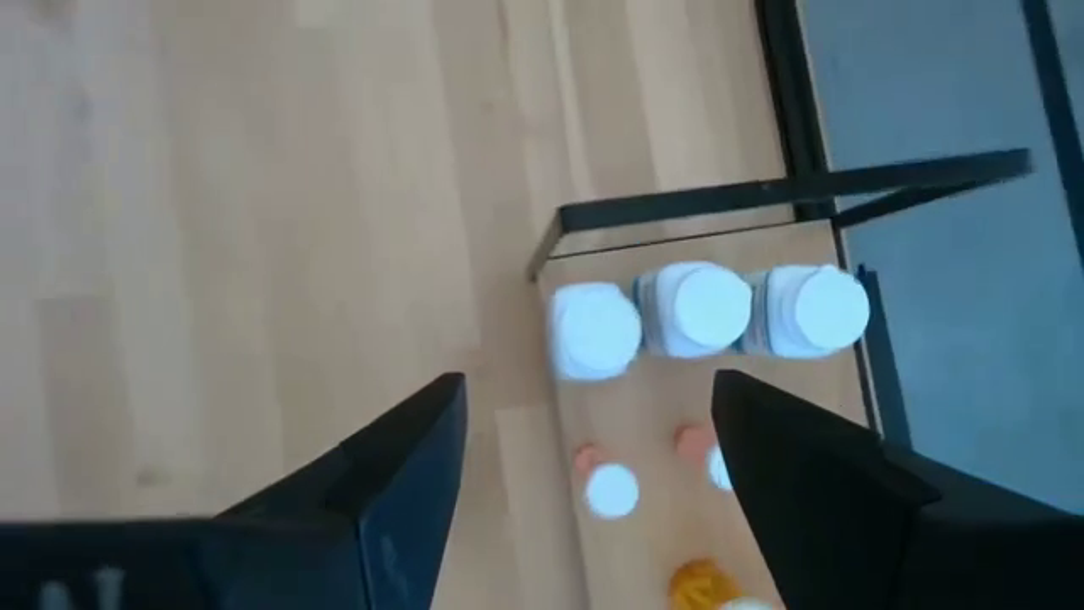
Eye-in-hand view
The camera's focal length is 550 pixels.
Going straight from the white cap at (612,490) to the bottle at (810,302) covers 13.5 cm.
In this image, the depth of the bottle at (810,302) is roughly 26.8 cm.
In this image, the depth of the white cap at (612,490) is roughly 27.6 cm.
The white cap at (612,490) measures 2.7 cm across.
